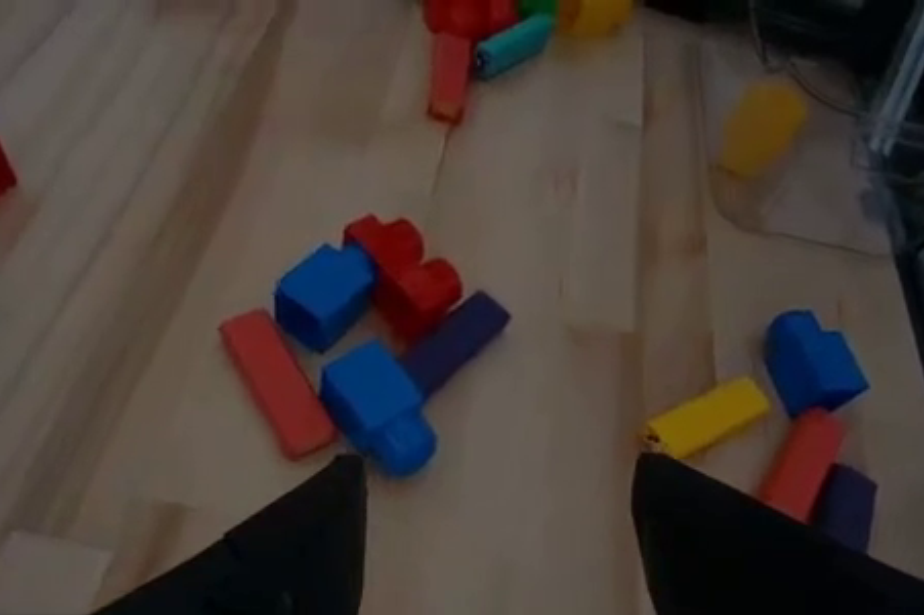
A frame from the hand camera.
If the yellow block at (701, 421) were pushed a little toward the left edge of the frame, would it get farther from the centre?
no
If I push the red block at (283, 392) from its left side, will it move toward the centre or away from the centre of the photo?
toward the centre
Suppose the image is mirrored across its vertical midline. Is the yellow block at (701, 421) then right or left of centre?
left
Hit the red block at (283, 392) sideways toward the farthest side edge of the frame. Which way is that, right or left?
right
